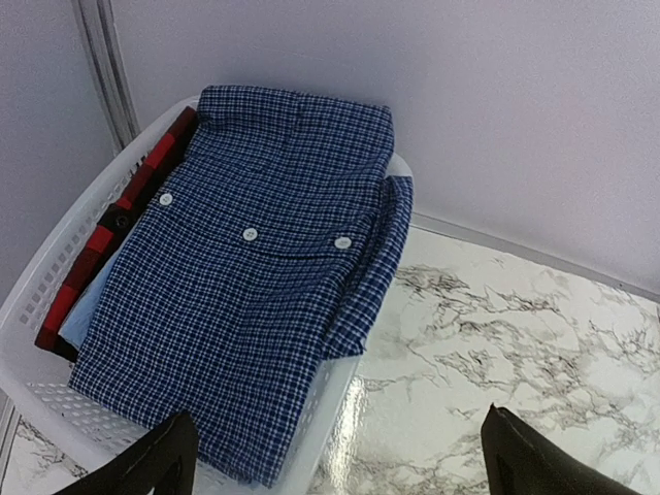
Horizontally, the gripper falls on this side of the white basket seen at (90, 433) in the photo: right
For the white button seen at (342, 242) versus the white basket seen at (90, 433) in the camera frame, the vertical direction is up.
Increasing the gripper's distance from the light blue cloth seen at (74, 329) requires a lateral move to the right.
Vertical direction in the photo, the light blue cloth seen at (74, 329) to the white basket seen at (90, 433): down.
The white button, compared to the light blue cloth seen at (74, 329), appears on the right side in the image.
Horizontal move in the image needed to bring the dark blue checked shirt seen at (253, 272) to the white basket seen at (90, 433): left.
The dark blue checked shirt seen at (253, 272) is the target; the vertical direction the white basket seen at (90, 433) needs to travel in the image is up.
